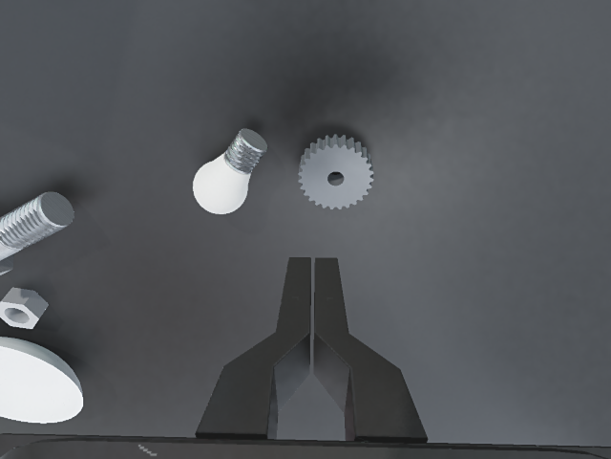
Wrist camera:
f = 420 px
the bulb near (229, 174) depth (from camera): 152 mm
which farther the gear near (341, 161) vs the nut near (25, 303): the nut
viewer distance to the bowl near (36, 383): 269 mm
